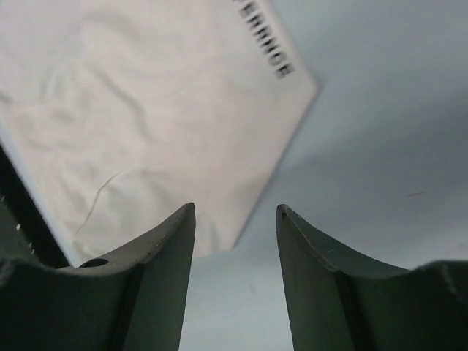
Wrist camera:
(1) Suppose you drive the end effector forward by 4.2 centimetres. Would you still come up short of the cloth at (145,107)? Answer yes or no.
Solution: yes
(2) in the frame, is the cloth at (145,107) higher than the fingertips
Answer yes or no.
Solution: Yes.
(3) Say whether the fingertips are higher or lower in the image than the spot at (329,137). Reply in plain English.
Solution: The fingertips are lower in the image.
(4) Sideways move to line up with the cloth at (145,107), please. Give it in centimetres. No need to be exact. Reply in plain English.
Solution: Approximately 6 centimetres left.
